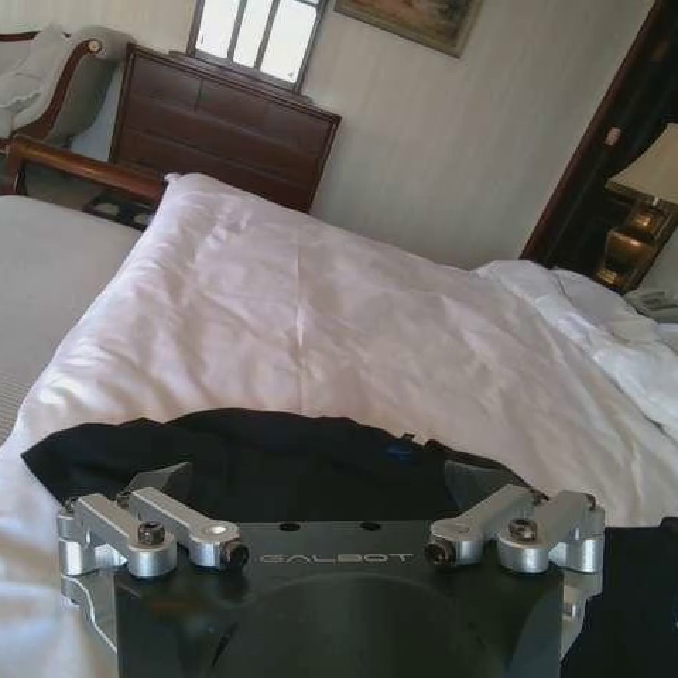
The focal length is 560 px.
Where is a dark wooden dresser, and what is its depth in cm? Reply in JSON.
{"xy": [191, 116], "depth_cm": 297.2}
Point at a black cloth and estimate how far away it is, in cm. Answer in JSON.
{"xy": [266, 466], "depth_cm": 57.3}
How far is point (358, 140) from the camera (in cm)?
352.1
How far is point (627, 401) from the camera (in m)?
1.168
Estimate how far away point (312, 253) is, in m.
1.352
